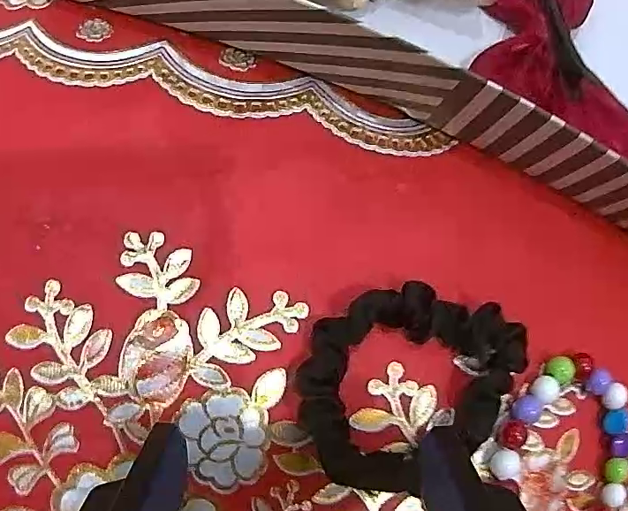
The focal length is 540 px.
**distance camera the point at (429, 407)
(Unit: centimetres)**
Around 15.7 cm.

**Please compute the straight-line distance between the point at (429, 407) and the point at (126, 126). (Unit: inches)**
Estimated: 5.0 in.

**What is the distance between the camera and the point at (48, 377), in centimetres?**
Looks like 13.8 cm.

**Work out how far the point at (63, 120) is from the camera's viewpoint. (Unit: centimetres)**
About 15.7 cm from the camera.

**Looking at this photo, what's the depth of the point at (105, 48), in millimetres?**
I'd say 166 mm.

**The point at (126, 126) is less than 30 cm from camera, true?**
Yep

